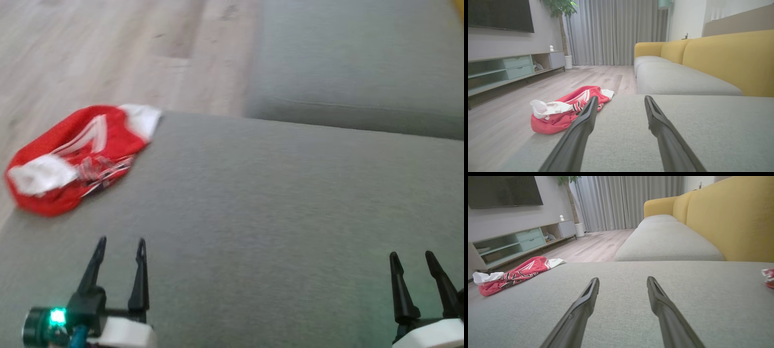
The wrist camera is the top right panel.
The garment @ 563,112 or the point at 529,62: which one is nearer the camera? The garment @ 563,112 is nearer.
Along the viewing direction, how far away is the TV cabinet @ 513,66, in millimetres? It's 1622 millimetres away.
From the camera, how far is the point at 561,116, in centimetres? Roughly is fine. Approximately 31 centimetres.
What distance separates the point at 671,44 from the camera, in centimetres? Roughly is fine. 206 centimetres, roughly.
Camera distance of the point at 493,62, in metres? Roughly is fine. Roughly 1.50 metres from the viewpoint.
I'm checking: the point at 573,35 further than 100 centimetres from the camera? Yes.
